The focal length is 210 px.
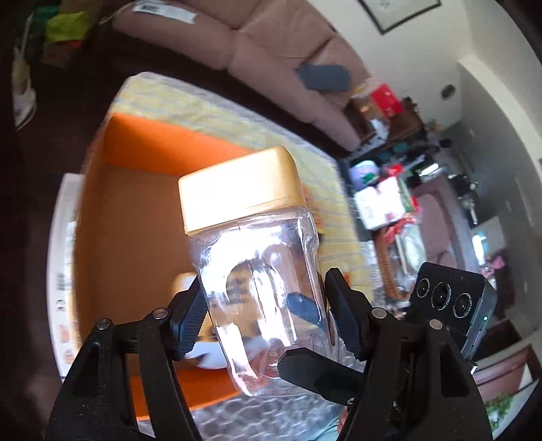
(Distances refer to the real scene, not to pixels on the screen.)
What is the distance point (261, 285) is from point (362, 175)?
0.913m

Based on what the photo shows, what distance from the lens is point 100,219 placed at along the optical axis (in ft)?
0.641

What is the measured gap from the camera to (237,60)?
0.754m

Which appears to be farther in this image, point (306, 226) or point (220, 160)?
point (220, 160)

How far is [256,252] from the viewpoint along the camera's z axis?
0.098m

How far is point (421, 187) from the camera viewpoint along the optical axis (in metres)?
1.837

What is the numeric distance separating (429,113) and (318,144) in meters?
2.520

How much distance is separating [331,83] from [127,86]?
1.423 metres

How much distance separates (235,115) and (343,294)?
0.499 m

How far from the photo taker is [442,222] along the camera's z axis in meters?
1.518

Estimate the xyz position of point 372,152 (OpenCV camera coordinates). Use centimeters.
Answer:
(125.0, -79.5, 221.9)

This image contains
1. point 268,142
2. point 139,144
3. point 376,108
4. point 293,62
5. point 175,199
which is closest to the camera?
point 139,144

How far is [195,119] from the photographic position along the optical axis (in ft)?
1.230

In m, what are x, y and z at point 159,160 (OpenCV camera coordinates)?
(-0.153, -0.080, 0.253)

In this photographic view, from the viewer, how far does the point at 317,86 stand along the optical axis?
49.87 inches

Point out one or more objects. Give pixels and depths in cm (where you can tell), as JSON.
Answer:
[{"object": "clear plastic jar", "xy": [261, 271]}, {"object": "open orange box", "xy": [136, 210], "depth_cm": 23.6}]

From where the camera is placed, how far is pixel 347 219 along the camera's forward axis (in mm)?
691

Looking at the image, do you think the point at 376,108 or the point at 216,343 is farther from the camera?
the point at 376,108
